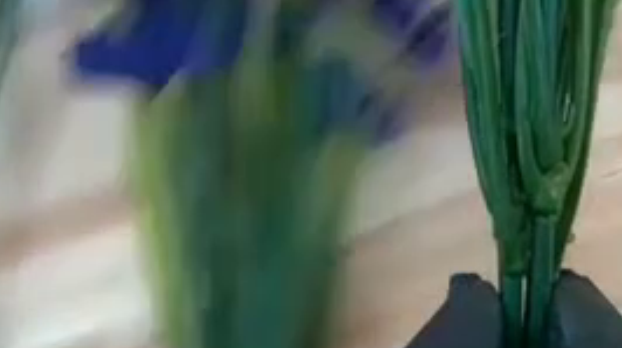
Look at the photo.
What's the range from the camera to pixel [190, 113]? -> 208 mm
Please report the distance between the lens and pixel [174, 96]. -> 209 mm
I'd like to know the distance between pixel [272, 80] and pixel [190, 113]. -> 23 mm
